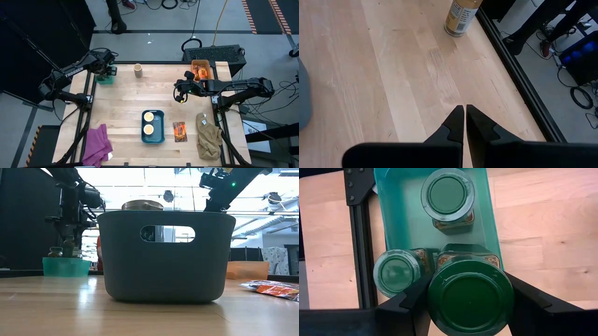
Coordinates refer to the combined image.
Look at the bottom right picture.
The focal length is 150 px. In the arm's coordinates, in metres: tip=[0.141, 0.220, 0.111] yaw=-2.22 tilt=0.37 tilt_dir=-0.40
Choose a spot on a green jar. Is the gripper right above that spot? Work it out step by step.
Green jar: at (471, 296)
Spot straight below the gripper: (463, 279)
Offset right in the picture ~ 0.004 m
Offset up in the picture ~ -0.002 m
Picture right, in the arm's axes = (cos(yaw), sin(yaw)) = (cos(-2.22), sin(-2.22)) = (-0.605, -0.797)
Picture up, in the arm's axes = (-sin(yaw), cos(yaw)) = (0.797, -0.605)
Move = offset right * picture right + offset up * picture up = 0.004 * (-0.605, -0.797) + (-0.002) * (0.797, -0.605) = (-0.004, -0.002) m
Goal = tip + move = (0.141, 0.220) + (-0.004, -0.002) = (0.137, 0.218) m
Length of the move = sqrt((-0.004)**2 + (-0.002)**2) = 0.004 m
Lined up (within 0.02 m)? 0.004 < 0.02, so yes
